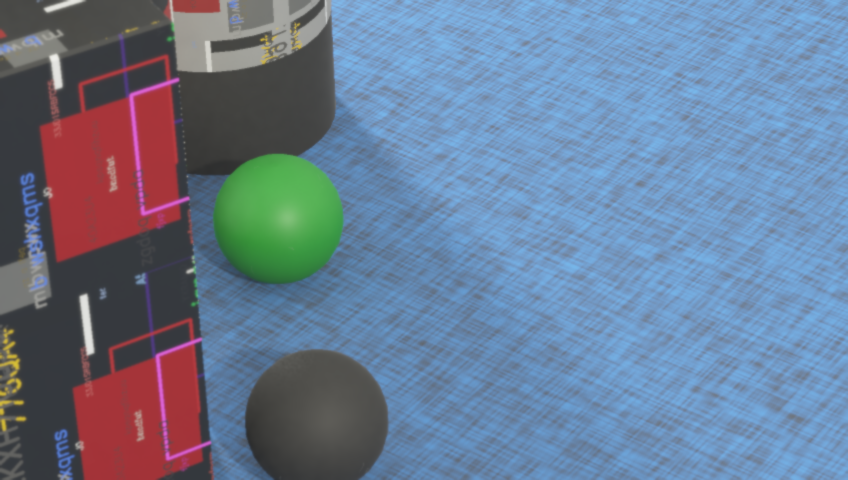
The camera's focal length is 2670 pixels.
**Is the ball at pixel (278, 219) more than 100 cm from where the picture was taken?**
no

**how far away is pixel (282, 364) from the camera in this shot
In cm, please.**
73.1

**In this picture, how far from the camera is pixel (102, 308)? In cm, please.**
58.4

